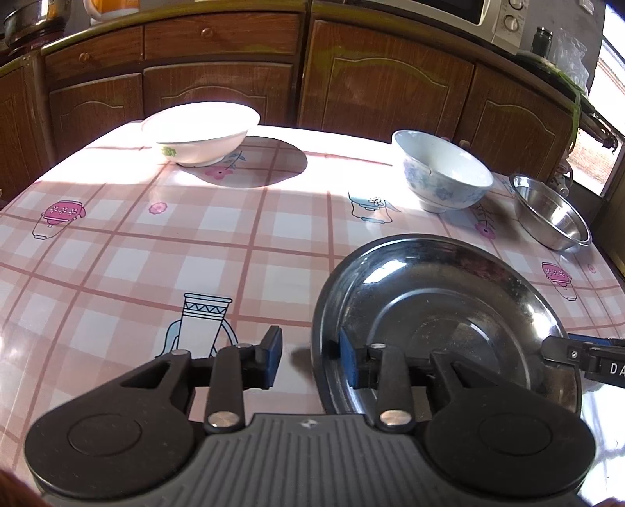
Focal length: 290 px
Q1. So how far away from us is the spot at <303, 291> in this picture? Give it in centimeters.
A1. Somewhere near 21.1 centimeters.

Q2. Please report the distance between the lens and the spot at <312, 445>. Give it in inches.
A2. Its depth is about 2.1 inches.

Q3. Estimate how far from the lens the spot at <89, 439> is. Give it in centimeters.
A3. It's roughly 4.2 centimeters from the lens.

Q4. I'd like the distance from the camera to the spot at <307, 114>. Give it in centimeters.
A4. Somewhere near 58.5 centimeters.

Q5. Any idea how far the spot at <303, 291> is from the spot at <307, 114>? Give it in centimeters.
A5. I'd say 51.7 centimeters.

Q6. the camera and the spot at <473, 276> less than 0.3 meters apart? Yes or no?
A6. Yes

